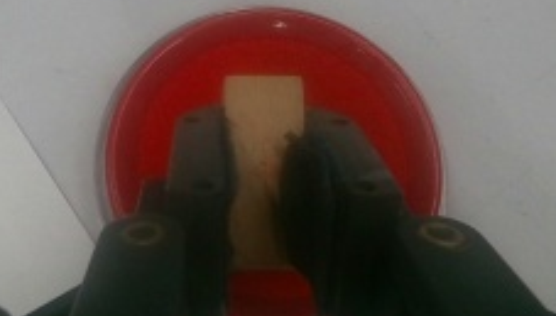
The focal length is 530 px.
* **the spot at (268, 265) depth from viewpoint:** 10 centimetres
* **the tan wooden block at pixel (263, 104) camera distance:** 10 centimetres
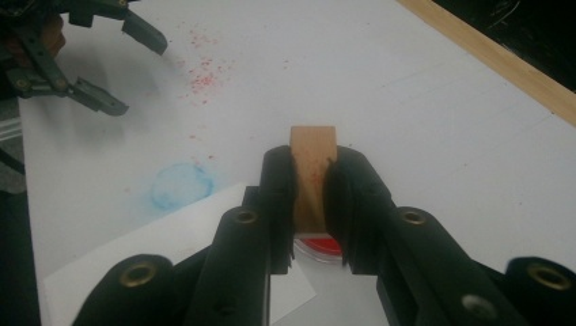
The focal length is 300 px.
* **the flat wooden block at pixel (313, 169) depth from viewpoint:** 10 centimetres
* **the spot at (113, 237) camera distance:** 21 centimetres
